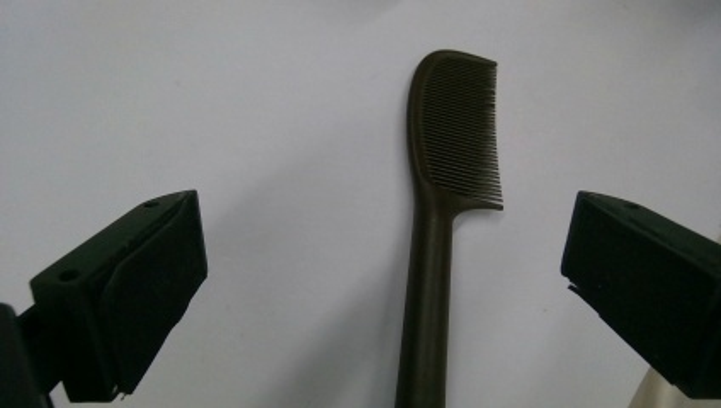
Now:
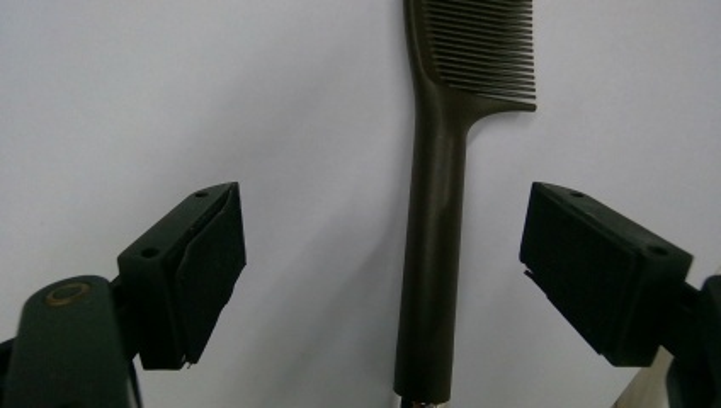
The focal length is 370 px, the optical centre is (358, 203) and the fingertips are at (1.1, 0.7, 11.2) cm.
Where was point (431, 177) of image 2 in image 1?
[426, 250]
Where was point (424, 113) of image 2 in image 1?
[420, 203]
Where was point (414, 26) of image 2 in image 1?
[413, 144]
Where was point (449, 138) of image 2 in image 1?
[441, 221]
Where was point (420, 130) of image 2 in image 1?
[418, 216]
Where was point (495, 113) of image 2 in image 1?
[473, 209]
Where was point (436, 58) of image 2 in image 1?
[429, 167]
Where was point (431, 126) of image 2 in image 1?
[426, 212]
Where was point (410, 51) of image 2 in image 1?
[411, 162]
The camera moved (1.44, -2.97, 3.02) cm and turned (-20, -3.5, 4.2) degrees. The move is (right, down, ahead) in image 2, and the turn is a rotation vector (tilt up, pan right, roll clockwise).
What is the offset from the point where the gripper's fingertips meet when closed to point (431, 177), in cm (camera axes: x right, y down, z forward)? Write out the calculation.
Same point in image 1: (426, 250)
Lens distortion: small
With the camera's turn undone = (426, 250) rotated by (20, 3.5, -4.2) degrees = (450, 113)
Shift in y = 113 - 177 = -64 px
Pixels from centre = 113 - 203 = -90 px
Depth = (focal length · move down - pixels from centre · move ahead) / shift = (370 · (-2.97) - (-90) · 3.02) / (-64) = (-1098.9 - (-271.8)) / (-64) = -827.1 / (-64) = 12.9 cm
Right of the camera = (x - centre x) · depth / focal length = (431 - 358) · 12.9 / 370 = 2.5 cm
Down from the camera = (y - centre y) · depth / focal length = (177 - 203) · 12.9 / 370 = -0.9 cm
From the fingertips = (right, down, depth) - fingertips = (2.5, -0.9, 12.9) - (1.1, 0.7, 11.2) = (1.4, -1.6, 1.7) cm
Is that point where the fingertips would close? no
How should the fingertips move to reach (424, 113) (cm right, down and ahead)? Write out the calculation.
Same point in image 1: (420, 203)
Lens distortion: small
With the camera's turn undone = (420, 203) rotated by (20, 3.5, -4.2) degrees = (443, 62)
Shift in y = 62 - 113 = -51 px
Pixels from centre = 62 - 203 = -141 px
Depth = (focal length · move down - pixels from centre · move ahead) / shift = (370 · (-2.97) - (-141) · 3.02) / (-51) = (-1098.9 - (-425.82)) / (-51) = -673.08 / (-51) = 13.2 cm
Right of the camera = (x - centre x) · depth / focal length = (424 - 358) · 13.2 / 370 = 2.4 cm
Down from the camera = (y - centre y) · depth / focal length = (113 - 203) · 13.2 / 370 = -3.2 cm
From the fingertips = (right, down, depth) - fingertips = (2.4, -3.2, 13.2) - (1.1, 0.7, 11.2) = (1.3, -3.9, 2.0) cm
Is that point where the fingertips would close? no
